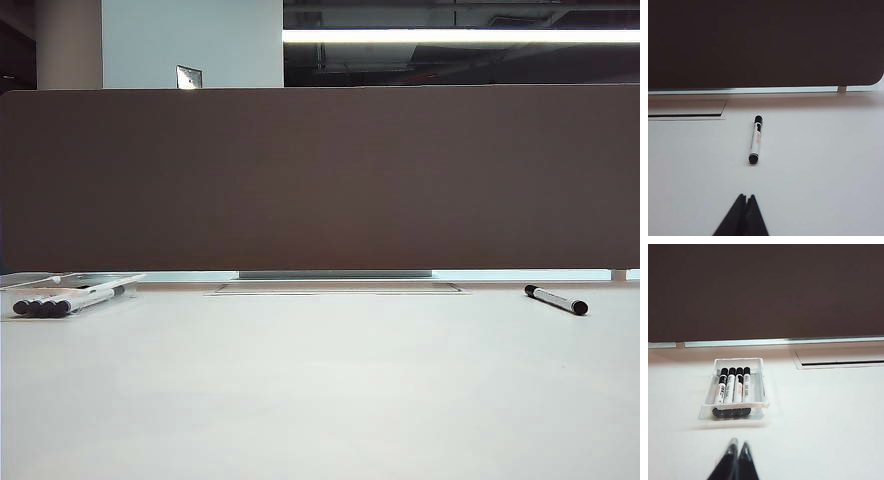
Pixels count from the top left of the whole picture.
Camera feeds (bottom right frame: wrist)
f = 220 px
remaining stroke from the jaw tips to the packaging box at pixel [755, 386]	28.7 cm
